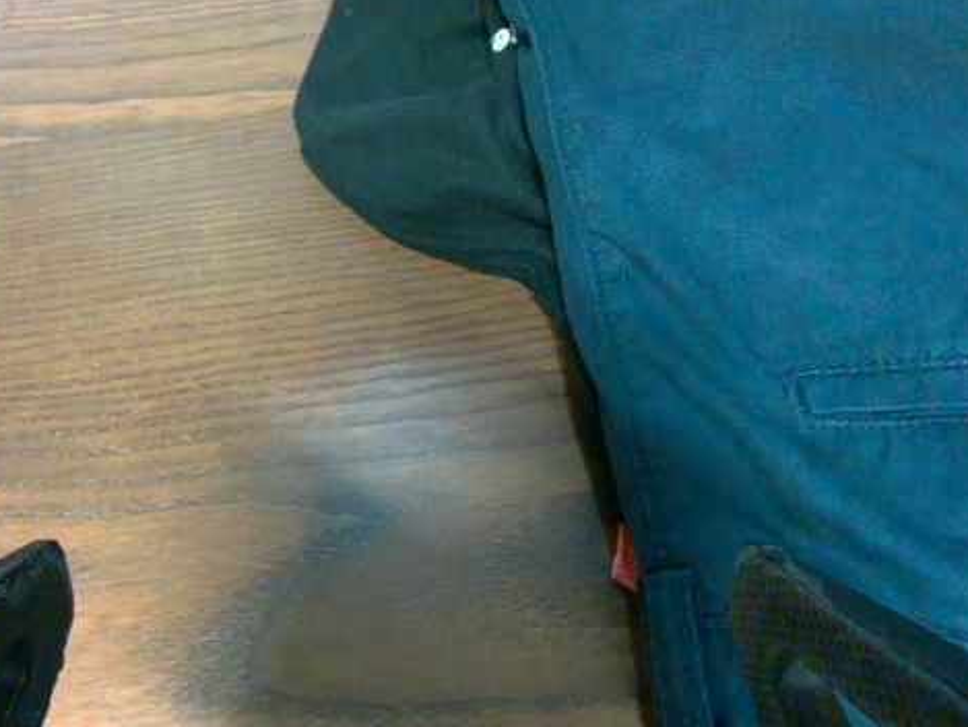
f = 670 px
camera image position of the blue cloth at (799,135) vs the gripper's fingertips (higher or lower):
higher
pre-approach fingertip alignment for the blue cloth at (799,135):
right 13.3 centimeters; up 4.5 centimeters
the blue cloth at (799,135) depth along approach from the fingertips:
16.0 centimeters
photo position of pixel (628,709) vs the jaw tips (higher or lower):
lower
